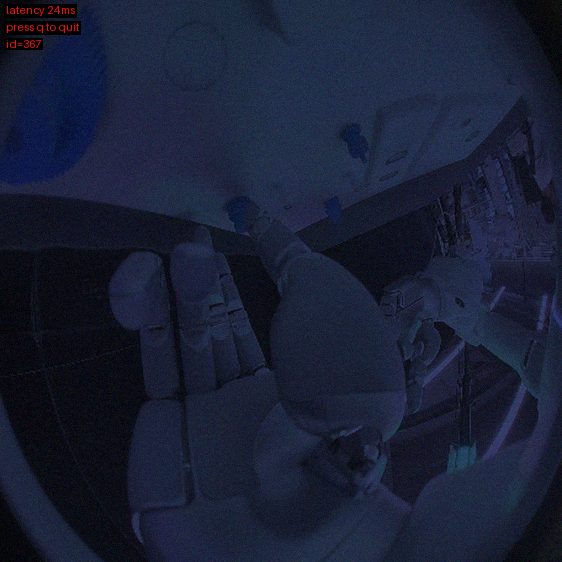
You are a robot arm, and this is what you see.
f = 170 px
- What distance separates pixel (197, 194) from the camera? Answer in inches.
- Estimated at 4.3 in.
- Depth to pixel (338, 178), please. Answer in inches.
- Estimated at 6.2 in.
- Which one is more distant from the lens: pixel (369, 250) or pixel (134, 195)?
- I'd go with pixel (369, 250).
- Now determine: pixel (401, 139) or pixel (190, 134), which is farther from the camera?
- Pixel (401, 139) is deeper.
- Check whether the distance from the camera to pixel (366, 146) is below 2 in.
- no
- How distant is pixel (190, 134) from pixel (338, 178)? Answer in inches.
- ~5.8 in
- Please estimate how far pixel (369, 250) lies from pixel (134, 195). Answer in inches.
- Around 29.7 in, point to point.
